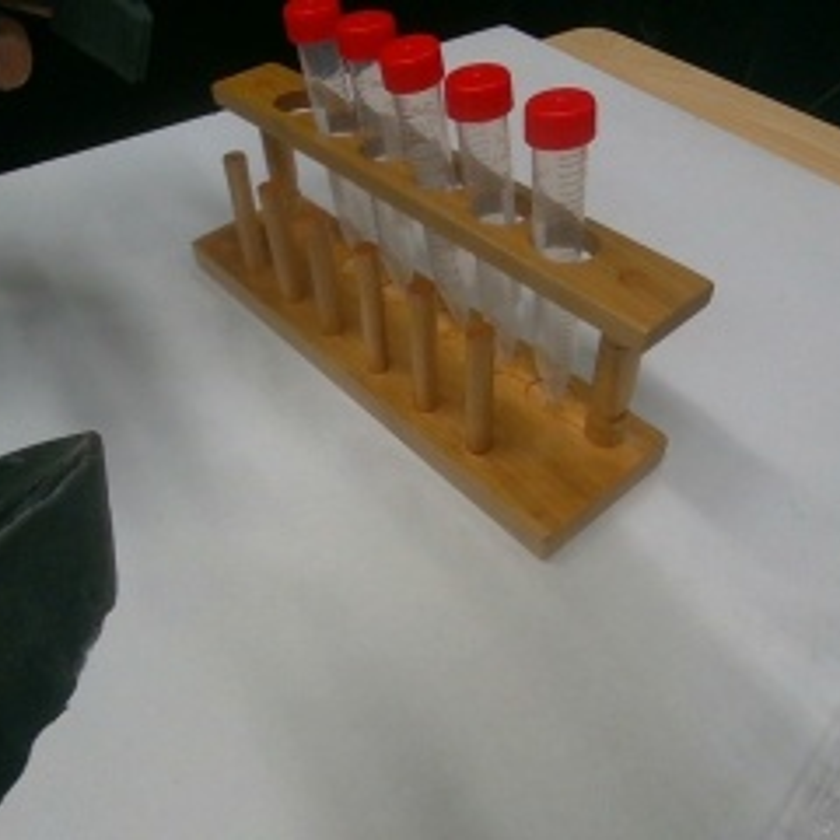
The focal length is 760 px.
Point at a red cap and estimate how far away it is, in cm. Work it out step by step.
Position in the image: (561, 106)
Endpoints: (526, 119), (593, 119)
Apparent size = 593 - 526 = 67 px
True size ≈ 1.9 cm
Depth = focal length · true size / apparent size = 760 · 1.9 / 67 = 21.6 cm
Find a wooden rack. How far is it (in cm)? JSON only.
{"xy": [537, 456], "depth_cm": 27.8}
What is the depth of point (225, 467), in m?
0.301
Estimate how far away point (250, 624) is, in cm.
25.3
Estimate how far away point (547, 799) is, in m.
0.213
